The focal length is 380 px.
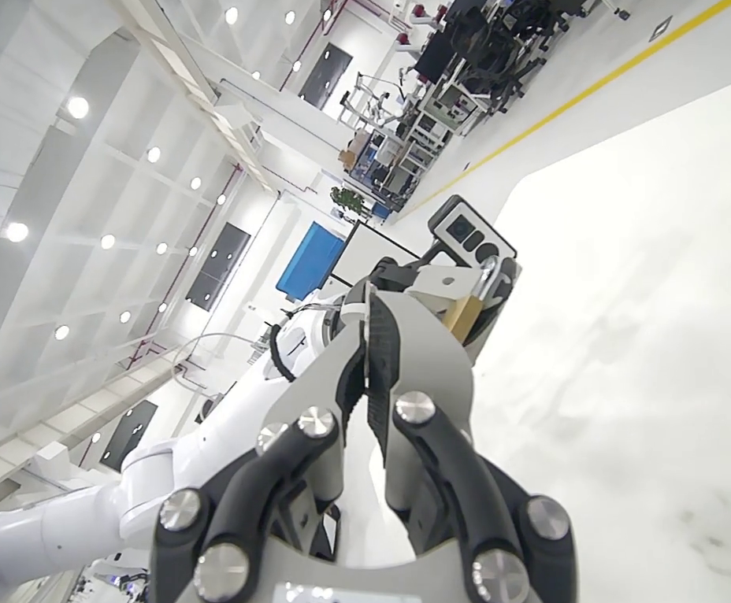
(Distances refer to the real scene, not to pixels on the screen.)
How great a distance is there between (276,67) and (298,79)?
800mm

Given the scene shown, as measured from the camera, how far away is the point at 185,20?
11.700 ft

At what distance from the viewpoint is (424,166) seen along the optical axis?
6108 mm

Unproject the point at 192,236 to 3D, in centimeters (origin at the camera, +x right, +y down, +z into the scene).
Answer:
(-282.2, -110.8, 610.8)

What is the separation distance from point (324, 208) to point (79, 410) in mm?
4729

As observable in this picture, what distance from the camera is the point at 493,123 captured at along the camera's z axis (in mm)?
4704

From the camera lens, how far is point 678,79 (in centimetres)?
168.1

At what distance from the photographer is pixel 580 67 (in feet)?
9.648

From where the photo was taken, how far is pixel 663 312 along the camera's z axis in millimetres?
286

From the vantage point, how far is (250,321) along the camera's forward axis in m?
6.235

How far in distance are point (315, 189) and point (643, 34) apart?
483.8 cm

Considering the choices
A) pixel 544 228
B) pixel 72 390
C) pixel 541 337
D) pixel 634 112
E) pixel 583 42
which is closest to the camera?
pixel 541 337

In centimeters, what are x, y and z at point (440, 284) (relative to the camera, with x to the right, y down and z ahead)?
(3.9, -0.9, 19.4)

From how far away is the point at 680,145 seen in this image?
0.359m

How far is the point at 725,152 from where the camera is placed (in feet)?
0.994

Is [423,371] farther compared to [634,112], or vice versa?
[634,112]

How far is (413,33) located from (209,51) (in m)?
3.733

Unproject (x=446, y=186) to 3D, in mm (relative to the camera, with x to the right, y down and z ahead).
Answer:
(1048, -1473, 4894)

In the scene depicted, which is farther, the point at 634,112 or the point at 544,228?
the point at 634,112

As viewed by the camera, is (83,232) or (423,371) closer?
(423,371)

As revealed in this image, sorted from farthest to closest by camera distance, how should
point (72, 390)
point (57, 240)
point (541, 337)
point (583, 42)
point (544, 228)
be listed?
point (72, 390), point (57, 240), point (583, 42), point (544, 228), point (541, 337)

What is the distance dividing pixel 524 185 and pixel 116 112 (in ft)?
14.341

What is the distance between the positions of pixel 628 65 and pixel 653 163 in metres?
2.548
